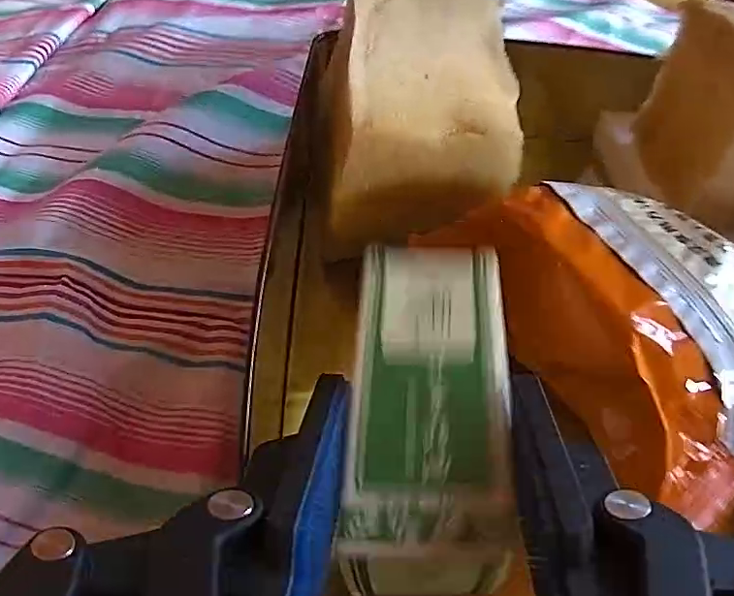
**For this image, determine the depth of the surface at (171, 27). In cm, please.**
30.9 centimeters

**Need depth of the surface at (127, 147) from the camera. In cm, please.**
24.0 centimeters

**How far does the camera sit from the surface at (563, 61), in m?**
0.230 meters

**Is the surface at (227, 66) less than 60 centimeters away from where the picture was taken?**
yes

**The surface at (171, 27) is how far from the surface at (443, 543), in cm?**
31.8 centimeters

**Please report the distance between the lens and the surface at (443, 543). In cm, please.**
9.4 centimeters

